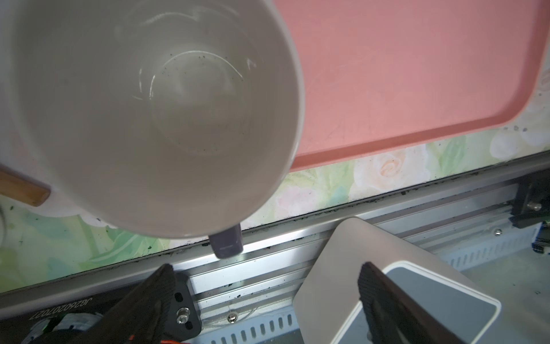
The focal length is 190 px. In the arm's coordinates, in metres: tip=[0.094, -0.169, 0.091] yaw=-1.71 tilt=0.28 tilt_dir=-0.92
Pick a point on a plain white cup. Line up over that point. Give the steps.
Plain white cup: pixel (157, 91)
Going straight down, the gripper lands at: (247, 200)
Error right in the picture ≈ -0.058 m
Error up in the picture ≈ 0.085 m
Picture right, in the arm's axes = (cos(yaw), sin(yaw)) = (cos(-1.71), sin(-1.71)) = (-0.139, -0.990)
Picture up, in the arm's axes = (-sin(yaw), cos(yaw)) = (0.990, -0.139)
Move = error right × picture right + error up × picture up = -0.058 × (-0.139, -0.990) + 0.085 × (0.990, -0.139) = (0.092, 0.046) m
New position = tip + move = (0.094, -0.169) + (0.092, 0.046) = (0.186, -0.123) m
Distance to move = √(0.092² + 0.046²) = 0.103 m
Lined up already (within 0.02 m)? 0.103 ≥ 0.02, so no
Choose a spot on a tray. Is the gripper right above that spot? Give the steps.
Tray: pixel (422, 70)
Going straight down, the gripper lands at: (247, 200)
Error right in the picture ≈ 0.159 m
Error up in the picture ≈ 0.104 m
Picture right, in the arm's axes = (cos(yaw), sin(yaw)) = (cos(-1.71), sin(-1.71)) = (-0.139, -0.990)
Picture up, in the arm's axes = (-sin(yaw), cos(yaw)) = (0.990, -0.139)
Move = error right × picture right + error up × picture up = 0.159 × (-0.139, -0.990) + 0.104 × (0.990, -0.139) = (0.081, -0.172) m
New position = tip + move = (0.094, -0.169) + (0.081, -0.172) = (0.175, -0.341) m
Distance to move = √(0.081² + (-0.172)²) = 0.190 m
Lined up (within 0.02 m)? 0.190 ≥ 0.02, so no
